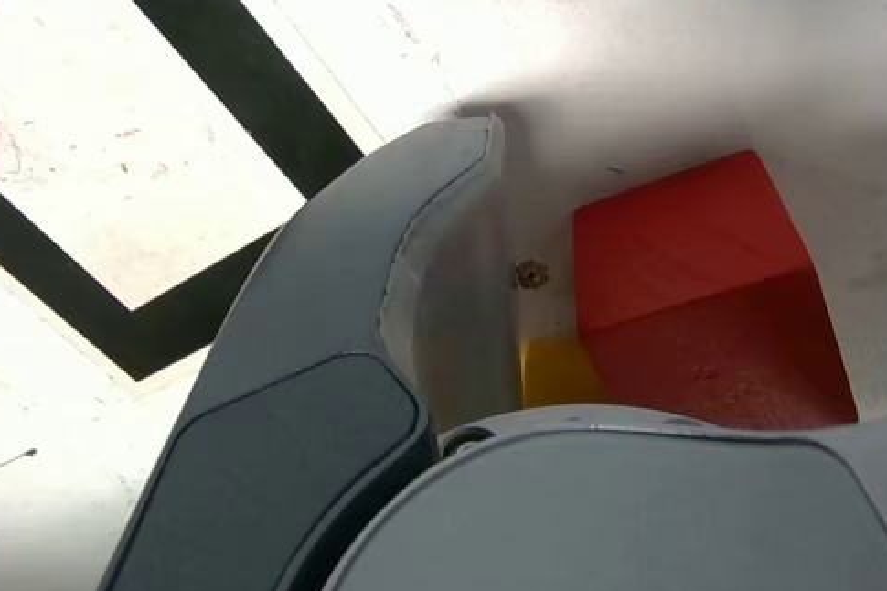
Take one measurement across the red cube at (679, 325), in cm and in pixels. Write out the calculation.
True span: about 3.8 cm
Endpoints: (591, 355), (816, 280)
Apparent span = sqrt((816 - 591)^2 + (355 - 280)^2) = 237 px
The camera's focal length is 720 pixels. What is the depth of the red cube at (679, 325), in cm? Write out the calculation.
Depth = focal length * true span / apparent span = 720 * 3.8 / 237 = 11.5 cm
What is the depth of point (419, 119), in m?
0.147
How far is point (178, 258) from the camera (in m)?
0.170
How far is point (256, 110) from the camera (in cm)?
14.8
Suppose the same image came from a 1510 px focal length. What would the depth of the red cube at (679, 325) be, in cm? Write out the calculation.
Depth = focal length * true span / apparent span = 1510 * 3.8 / 237 = 24.2 cm
